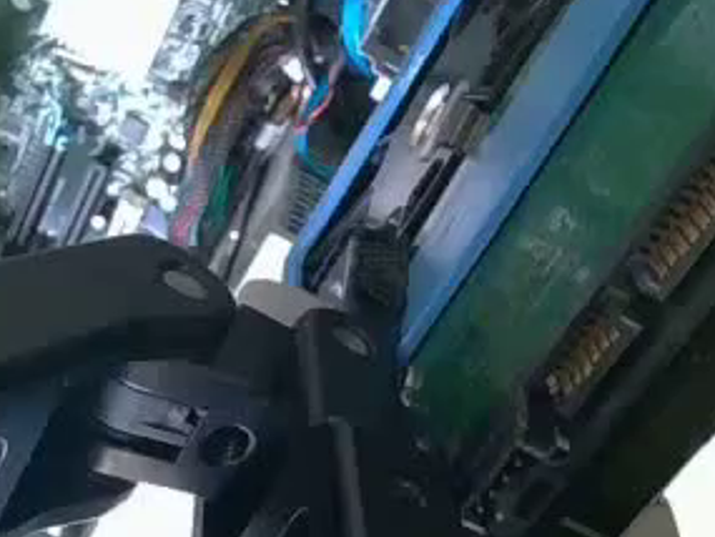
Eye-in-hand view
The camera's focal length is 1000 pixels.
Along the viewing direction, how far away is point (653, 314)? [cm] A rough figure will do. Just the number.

10

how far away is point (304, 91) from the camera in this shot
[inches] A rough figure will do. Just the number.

14

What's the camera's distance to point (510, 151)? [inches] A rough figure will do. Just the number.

5

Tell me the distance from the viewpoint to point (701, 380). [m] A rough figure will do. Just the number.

0.10

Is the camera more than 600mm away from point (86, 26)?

No

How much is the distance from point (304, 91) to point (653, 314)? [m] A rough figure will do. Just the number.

0.28

